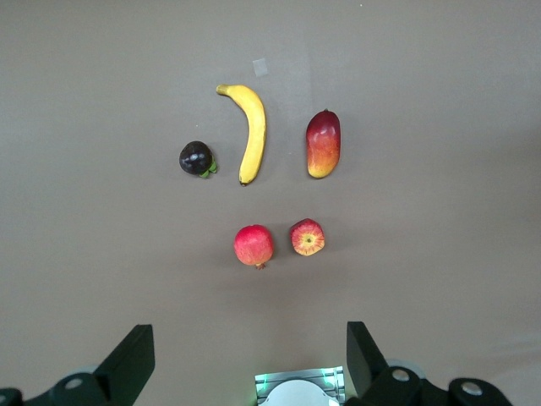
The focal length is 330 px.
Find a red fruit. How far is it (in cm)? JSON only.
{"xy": [254, 247], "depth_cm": 60.6}
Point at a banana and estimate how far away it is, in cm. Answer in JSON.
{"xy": [243, 95], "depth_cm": 59.8}
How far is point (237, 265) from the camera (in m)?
0.68
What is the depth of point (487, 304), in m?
0.69
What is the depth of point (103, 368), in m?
0.12
